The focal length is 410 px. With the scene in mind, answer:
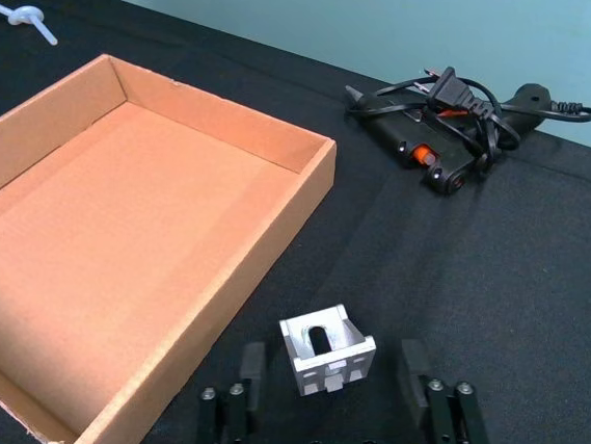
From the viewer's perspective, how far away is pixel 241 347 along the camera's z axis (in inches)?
8.40

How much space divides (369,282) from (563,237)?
0.128 meters

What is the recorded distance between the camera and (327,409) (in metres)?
0.194

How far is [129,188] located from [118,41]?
0.207 metres

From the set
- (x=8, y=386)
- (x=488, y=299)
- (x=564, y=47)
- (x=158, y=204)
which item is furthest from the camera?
(x=564, y=47)

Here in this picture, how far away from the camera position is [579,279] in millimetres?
233

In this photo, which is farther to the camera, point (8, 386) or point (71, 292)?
point (71, 292)

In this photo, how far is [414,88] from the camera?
0.346 metres

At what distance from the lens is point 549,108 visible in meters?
0.275

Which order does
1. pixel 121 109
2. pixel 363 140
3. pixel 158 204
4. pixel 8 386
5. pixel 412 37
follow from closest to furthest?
pixel 8 386
pixel 158 204
pixel 363 140
pixel 121 109
pixel 412 37

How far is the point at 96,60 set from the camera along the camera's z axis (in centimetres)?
30.9

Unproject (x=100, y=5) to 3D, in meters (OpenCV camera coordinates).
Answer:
(-0.214, -0.237, 0.449)

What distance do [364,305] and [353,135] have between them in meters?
0.142

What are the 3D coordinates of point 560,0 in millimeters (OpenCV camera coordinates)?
(324, -271, 493)

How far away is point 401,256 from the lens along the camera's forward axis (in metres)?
0.246

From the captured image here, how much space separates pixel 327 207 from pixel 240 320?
9.4 cm

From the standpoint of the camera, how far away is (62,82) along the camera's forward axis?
0.292m

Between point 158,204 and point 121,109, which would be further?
point 121,109

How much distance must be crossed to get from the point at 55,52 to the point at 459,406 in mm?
448

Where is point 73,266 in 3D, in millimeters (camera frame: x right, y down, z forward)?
(-132, 27, 243)

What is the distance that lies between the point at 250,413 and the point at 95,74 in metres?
0.283

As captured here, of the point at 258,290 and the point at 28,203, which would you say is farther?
the point at 28,203

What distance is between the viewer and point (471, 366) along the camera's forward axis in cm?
20.4
